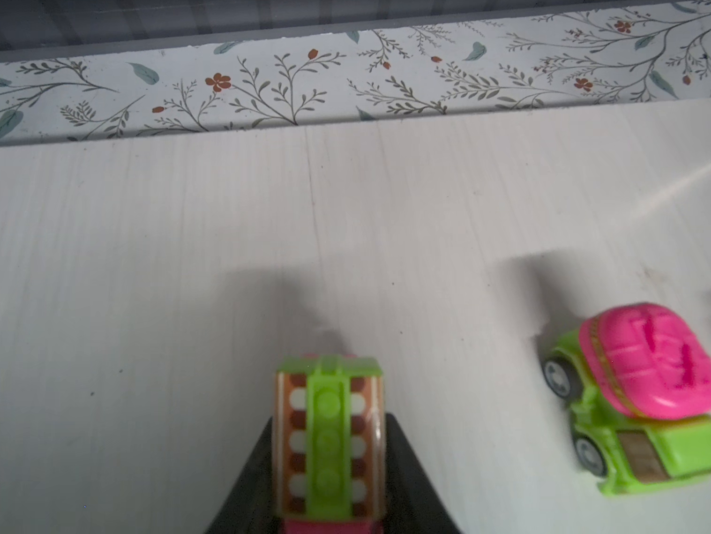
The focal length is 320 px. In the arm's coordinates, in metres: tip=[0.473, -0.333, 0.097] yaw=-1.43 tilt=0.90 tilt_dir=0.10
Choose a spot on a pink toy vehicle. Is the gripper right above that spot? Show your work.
Pink toy vehicle: pixel (328, 429)
Spot straight below the gripper: (328, 435)
Gap right in the image: about -0.002 m
Gap up in the image: about 0.003 m
Image right, in the arm's axes = (cos(yaw), sin(yaw)) = (cos(-1.43), sin(-1.43)) = (0.140, -0.990)
Image up, in the arm's axes = (-sin(yaw), cos(yaw)) = (0.990, 0.140)
Move = gap right * image right + gap up * image up = -0.002 * (0.140, -0.990) + 0.003 * (0.990, 0.140) = (0.003, 0.002) m
Target = tip + move = (0.473, -0.333) + (0.003, 0.002) = (0.476, -0.331) m
Distance to move = sqrt(0.003^2 + 0.002^2) = 0.004 m
Lined up (within 0.02 m)? 0.004 < 0.02, so yes
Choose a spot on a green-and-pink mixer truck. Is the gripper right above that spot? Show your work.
Green-and-pink mixer truck: pixel (640, 410)
Spot straight below the gripper: (328, 435)
Gap right in the image: about 0.086 m
Gap up in the image: about 0.005 m
Image right, in the arm's axes = (cos(yaw), sin(yaw)) = (cos(-1.43), sin(-1.43)) = (0.140, -0.990)
Image up, in the arm's axes = (-sin(yaw), cos(yaw)) = (0.990, 0.140)
Move = gap right * image right + gap up * image up = 0.086 * (0.140, -0.990) + 0.005 * (0.990, 0.140) = (0.017, -0.084) m
Target = tip + move = (0.473, -0.333) + (0.017, -0.084) = (0.490, -0.417) m
Distance to move = sqrt(0.017^2 + (-0.084)^2) = 0.086 m
Lined up (within 0.02 m)? 0.086 >= 0.02, so no
